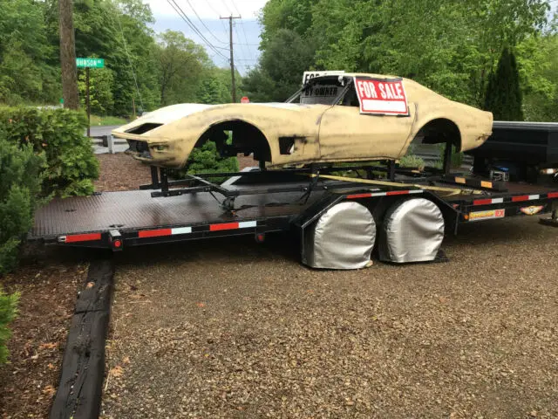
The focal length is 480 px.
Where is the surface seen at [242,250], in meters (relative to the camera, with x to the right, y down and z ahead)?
(-0.46, 0.53, 6.07)

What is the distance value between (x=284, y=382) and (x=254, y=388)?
21 cm

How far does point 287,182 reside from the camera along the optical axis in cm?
704

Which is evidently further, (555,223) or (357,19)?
(357,19)

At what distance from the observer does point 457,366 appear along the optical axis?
3.43 metres

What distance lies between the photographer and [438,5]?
11.0 meters

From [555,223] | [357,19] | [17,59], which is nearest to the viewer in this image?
[555,223]

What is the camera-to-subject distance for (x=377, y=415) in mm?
2854

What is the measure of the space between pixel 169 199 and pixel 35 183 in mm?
1917

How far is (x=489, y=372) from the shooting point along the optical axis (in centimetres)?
336

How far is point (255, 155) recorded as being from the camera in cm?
646

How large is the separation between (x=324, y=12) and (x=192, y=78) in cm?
5487

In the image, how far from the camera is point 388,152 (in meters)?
5.87

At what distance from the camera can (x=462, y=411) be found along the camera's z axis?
292 cm

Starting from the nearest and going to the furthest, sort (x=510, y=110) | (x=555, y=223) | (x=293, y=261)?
(x=293, y=261)
(x=555, y=223)
(x=510, y=110)

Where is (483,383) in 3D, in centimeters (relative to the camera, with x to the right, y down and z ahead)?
(138, 118, 322)

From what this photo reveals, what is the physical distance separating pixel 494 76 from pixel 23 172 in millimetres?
13845

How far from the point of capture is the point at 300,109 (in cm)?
532

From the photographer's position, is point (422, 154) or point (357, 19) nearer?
point (422, 154)

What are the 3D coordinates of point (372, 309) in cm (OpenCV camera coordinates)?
(86, 91, 436)

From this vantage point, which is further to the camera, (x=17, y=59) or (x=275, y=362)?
(x=17, y=59)

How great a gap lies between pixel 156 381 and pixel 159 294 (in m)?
1.54

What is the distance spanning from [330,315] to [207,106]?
2.46 meters
